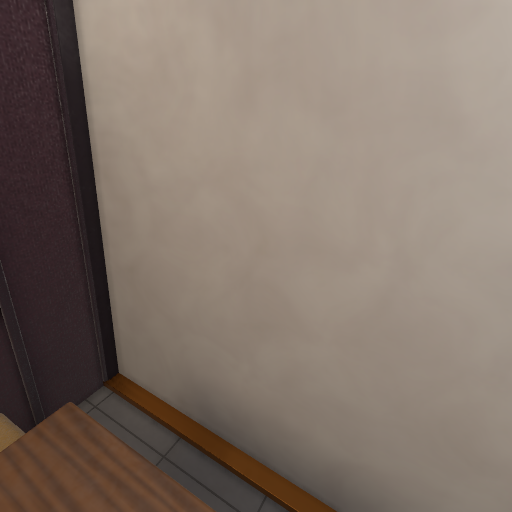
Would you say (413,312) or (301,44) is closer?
(301,44)

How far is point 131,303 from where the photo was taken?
195.8cm

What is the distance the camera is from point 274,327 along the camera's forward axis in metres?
1.457

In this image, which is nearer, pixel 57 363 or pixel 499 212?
pixel 499 212

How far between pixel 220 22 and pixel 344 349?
127.8 centimetres

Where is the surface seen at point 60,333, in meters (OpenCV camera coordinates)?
(-1.113, 0.441, 1.858)

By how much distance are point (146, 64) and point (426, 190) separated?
1164 millimetres

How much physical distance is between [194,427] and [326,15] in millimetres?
2136

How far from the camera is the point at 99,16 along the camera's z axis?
1352 mm

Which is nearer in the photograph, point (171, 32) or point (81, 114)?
point (171, 32)

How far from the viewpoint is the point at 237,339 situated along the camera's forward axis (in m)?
1.604

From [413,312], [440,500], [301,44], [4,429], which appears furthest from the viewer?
[4,429]

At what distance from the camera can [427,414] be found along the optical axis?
48.27 inches

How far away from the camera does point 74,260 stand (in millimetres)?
1798

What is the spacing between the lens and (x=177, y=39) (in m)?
1.210

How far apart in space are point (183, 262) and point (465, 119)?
4.070 feet

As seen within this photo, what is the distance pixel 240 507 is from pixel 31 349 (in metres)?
1.374

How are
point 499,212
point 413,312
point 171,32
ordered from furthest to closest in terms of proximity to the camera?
1. point 171,32
2. point 413,312
3. point 499,212

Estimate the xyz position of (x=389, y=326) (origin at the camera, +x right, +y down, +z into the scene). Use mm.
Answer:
(483, 255, 1181)

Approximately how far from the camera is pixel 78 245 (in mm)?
1793

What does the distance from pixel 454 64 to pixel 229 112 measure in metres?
0.712

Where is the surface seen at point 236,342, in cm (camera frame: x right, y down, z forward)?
(-9.6, 42.8, 161.5)

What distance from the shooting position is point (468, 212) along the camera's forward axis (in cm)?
93.9
